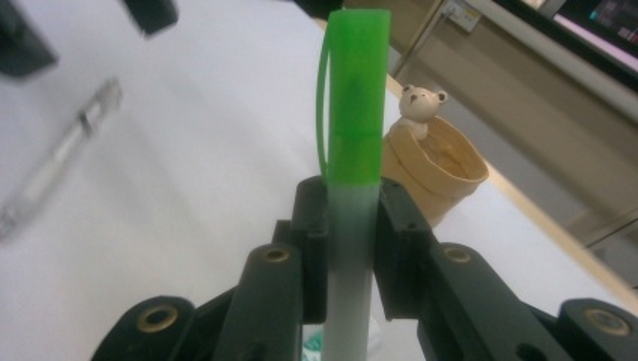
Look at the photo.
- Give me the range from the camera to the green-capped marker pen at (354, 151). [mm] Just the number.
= 78
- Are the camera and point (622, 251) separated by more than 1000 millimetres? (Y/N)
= Y.
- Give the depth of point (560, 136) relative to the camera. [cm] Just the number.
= 133.2
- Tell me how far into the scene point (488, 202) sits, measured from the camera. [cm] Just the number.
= 36.8
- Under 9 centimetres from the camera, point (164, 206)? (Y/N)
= N.
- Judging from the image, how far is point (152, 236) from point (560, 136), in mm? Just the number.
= 1594
